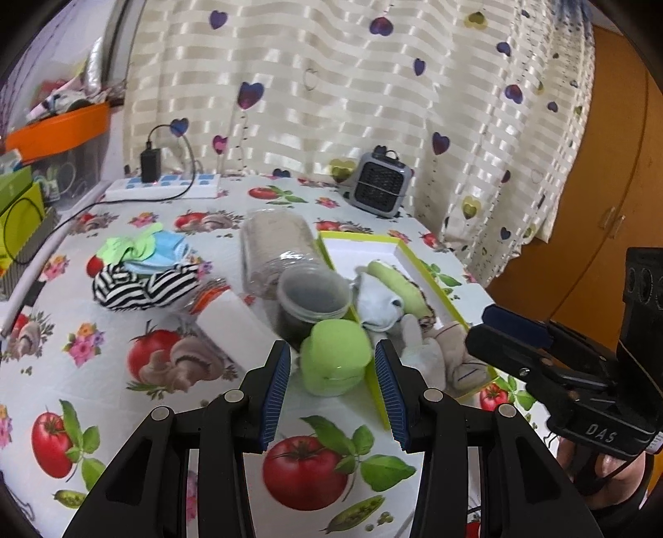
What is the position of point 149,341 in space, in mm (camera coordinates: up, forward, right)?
(-60, 202, -180)

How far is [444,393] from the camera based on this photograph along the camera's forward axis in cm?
7.6

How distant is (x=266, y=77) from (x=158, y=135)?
10.74 inches

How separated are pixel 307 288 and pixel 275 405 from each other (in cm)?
15.5

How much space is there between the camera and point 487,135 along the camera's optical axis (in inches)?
21.40

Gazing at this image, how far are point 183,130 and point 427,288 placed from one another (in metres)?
0.593

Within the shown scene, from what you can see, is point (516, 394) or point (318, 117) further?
point (318, 117)

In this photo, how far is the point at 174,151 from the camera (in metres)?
0.456

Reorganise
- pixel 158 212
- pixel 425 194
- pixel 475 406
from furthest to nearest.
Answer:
1. pixel 425 194
2. pixel 158 212
3. pixel 475 406

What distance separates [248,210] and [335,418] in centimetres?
37.7

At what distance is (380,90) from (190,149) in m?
0.468

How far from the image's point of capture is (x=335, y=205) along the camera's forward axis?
0.553 meters

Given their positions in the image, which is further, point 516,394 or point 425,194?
point 425,194

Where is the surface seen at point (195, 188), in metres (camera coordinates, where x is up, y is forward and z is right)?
(0.181, 0.423, -0.262)

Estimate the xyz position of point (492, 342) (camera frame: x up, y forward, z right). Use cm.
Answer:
(-3.2, 11.2, 8.5)

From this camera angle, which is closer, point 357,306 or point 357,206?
point 357,306

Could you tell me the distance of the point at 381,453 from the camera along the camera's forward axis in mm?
184

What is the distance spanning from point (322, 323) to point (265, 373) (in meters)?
0.114

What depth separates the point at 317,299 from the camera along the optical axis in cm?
22.7

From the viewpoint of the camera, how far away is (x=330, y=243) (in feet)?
1.265

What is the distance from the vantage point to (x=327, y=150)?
0.577 metres

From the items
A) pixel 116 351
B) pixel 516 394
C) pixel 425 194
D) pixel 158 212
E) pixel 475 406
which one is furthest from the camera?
pixel 425 194

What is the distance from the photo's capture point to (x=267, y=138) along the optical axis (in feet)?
1.670
